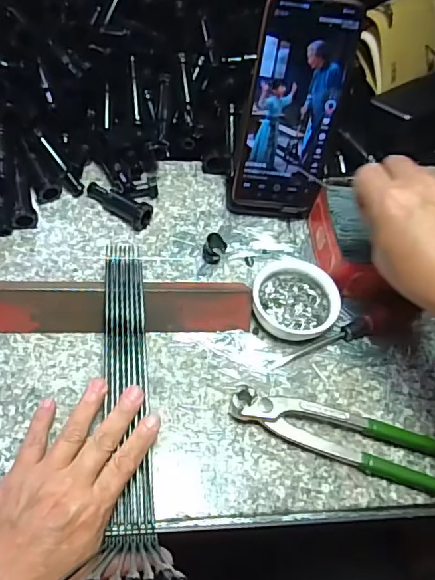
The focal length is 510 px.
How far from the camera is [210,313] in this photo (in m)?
0.435

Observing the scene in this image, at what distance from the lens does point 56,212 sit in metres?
0.487

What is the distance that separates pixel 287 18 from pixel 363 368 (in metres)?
0.285

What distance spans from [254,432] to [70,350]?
0.524 ft

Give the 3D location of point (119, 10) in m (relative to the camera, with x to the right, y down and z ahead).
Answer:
(-0.102, -0.282, 0.548)

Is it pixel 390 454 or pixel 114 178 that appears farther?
pixel 114 178

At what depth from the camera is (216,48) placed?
0.534m

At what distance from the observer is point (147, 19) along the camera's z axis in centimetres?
52.7

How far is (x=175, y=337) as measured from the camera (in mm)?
427

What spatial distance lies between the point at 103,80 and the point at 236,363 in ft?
1.029

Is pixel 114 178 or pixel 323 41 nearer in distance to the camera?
pixel 323 41

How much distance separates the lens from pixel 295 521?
1.198 ft

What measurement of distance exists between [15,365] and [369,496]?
0.287 meters

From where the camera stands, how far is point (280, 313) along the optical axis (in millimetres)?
445

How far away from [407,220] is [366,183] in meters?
0.050

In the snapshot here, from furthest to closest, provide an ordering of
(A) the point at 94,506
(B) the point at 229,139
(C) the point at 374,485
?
1. (B) the point at 229,139
2. (C) the point at 374,485
3. (A) the point at 94,506

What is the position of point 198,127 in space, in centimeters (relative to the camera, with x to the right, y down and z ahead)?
(-2.0, -15.6, 51.6)

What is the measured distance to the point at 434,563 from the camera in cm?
84.1

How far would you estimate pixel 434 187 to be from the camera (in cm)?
35.5

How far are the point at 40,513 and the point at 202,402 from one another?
14.6 cm

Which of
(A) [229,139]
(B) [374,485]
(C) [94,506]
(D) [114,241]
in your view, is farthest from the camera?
(A) [229,139]

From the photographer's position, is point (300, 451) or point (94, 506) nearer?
point (94, 506)

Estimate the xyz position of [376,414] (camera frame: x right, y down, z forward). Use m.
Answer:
(0.127, 0.102, 0.418)
